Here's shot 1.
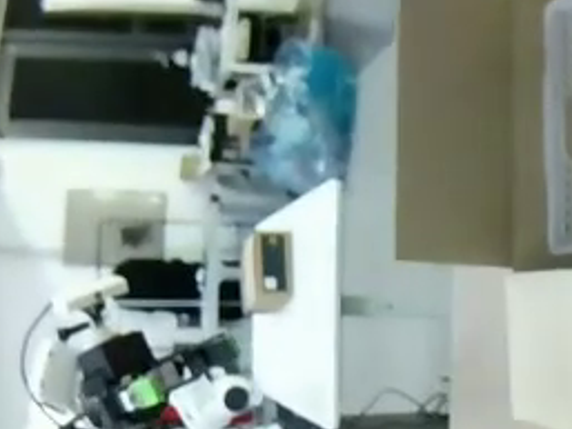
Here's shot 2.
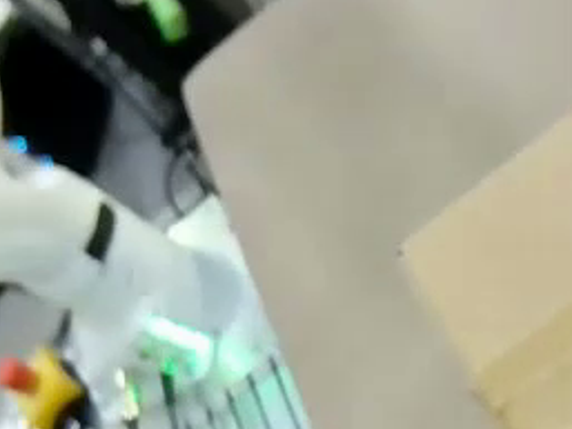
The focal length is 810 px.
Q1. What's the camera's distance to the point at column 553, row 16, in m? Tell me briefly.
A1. Maybe 0.60 m.

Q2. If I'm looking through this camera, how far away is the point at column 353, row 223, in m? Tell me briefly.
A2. Around 0.62 m.

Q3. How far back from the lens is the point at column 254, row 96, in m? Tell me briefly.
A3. The depth is 0.77 m.

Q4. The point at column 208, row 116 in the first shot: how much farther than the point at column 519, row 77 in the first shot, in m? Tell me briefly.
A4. 3.94 m behind.

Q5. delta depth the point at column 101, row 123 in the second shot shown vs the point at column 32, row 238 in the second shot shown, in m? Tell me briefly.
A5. Something like 1.74 m.

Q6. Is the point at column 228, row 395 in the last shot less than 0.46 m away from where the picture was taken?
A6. No.

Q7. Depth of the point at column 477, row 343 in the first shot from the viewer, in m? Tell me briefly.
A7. 0.94 m from the camera.

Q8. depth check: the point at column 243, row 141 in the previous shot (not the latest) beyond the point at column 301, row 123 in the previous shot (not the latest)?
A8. Yes.

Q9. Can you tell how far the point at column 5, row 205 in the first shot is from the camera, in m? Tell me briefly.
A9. The camera is 4.58 m from the point at column 5, row 205 in the first shot.

